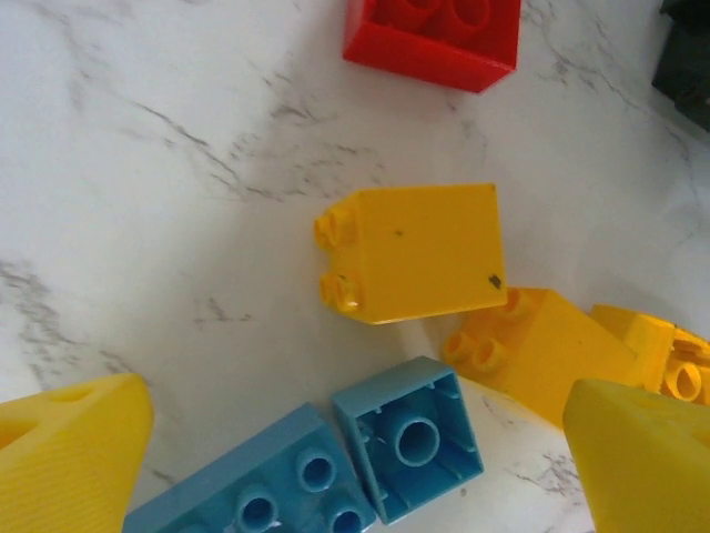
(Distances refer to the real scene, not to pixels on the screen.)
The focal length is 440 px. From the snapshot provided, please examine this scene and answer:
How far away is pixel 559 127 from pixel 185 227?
0.13m

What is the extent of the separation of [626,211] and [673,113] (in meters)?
0.05

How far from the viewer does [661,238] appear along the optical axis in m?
0.17

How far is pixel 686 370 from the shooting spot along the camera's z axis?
5.83 inches

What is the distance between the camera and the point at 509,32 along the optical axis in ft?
0.41

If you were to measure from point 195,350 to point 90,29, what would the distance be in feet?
0.29

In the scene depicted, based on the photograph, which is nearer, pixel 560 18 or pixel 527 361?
pixel 527 361

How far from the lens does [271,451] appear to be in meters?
0.11

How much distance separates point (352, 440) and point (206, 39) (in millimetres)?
117

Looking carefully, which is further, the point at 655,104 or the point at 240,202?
the point at 655,104

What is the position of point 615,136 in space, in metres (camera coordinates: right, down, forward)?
(0.101, -0.050, 0.167)

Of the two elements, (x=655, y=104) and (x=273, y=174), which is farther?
(x=655, y=104)

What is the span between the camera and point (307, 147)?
129 mm

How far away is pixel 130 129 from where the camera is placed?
4.50 inches

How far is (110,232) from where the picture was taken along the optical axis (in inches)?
4.42

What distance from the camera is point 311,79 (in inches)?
5.10

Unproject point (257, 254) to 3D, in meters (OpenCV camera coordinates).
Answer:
(-0.027, -0.003, 0.124)

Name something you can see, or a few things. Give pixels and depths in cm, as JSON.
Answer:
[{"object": "tipped yellow brick", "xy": [416, 253], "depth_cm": 10.5}]
